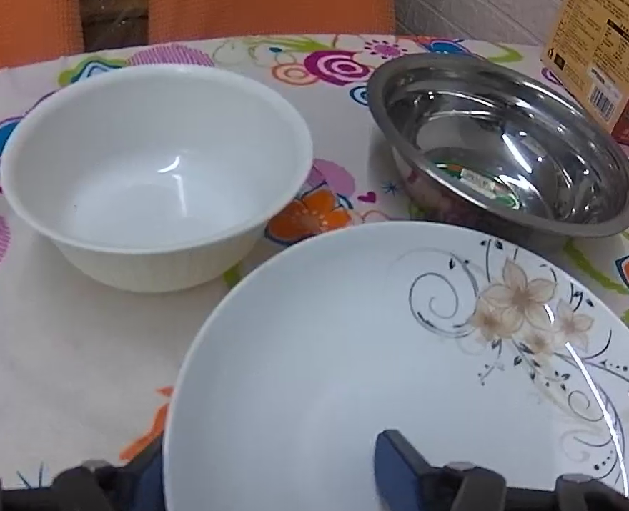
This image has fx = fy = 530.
1. I'd like the distance from the camera to pixel (143, 342). In cm, please. Digits only.
18.3
2. Along the viewing direction, how far away is pixel (76, 11) (cm)? Digits only.
60.1
3. From where the camera is, is pixel (371, 48) the more distant one compared to pixel (522, 3)? (yes/no)
no
4. Is pixel (219, 59) nearer to the point the photo was taken from than pixel (101, 156)? (yes/no)
no
5. Quick check: how far is pixel (98, 219) from pixel (76, 11) (cm)? Digits only.
53.9
6. Distance from pixel (371, 48) to pixel (101, 156) (cm)? Digits only.
23.7
7. Find the depth of pixel (98, 219). In cm, please. Digits only.
21.9
8. How far apart are pixel (522, 3) and pixel (219, 59) in real space, point to point (cm)? Digits only.
57.9
